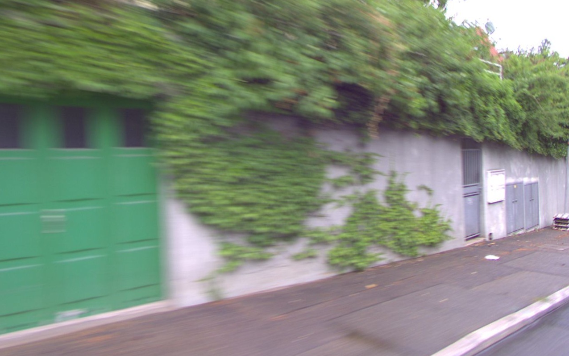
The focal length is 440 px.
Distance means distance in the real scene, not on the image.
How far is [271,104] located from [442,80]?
355 cm

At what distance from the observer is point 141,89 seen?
4358mm

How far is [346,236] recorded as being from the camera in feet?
21.2

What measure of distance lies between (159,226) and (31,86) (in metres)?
1.85

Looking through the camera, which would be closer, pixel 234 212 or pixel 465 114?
pixel 234 212

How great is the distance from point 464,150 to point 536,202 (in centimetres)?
427

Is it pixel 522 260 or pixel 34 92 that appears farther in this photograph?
pixel 522 260

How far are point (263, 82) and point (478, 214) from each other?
266 inches

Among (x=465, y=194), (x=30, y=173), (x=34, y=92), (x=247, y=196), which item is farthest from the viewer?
(x=465, y=194)

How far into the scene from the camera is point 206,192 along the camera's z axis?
4877 mm

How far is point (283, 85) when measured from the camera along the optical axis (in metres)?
4.82

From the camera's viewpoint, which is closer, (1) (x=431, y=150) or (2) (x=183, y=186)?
(2) (x=183, y=186)

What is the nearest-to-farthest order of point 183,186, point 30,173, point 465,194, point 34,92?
point 34,92
point 30,173
point 183,186
point 465,194

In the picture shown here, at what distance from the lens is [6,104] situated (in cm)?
395

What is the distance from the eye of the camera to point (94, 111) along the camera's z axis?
4471mm

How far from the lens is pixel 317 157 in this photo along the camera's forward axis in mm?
5998

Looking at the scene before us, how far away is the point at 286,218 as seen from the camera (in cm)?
563

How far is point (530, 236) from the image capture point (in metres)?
10.7

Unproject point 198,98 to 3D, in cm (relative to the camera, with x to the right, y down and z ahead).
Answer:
(-95, -85, 490)

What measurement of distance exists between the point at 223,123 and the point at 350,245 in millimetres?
2852

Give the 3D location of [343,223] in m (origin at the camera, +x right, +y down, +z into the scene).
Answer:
(0.87, 0.64, 6.51)

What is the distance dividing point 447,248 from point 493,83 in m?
3.47

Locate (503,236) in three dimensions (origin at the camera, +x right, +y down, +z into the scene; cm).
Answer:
(518, 133, 1057)
